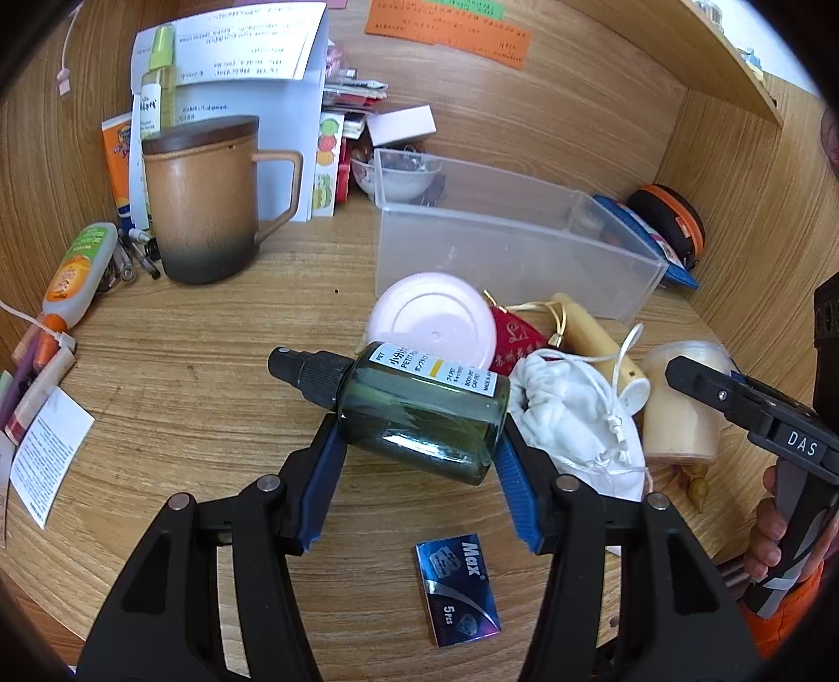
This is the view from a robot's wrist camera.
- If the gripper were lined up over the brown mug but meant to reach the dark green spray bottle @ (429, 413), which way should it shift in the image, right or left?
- Right
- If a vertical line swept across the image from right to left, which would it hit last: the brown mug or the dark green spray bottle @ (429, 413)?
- The brown mug
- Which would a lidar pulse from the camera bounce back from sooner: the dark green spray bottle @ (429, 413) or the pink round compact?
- The dark green spray bottle
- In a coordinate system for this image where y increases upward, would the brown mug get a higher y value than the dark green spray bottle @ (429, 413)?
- Yes
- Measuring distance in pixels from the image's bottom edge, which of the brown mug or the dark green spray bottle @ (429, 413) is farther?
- The brown mug
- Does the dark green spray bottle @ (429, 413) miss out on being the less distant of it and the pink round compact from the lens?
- No
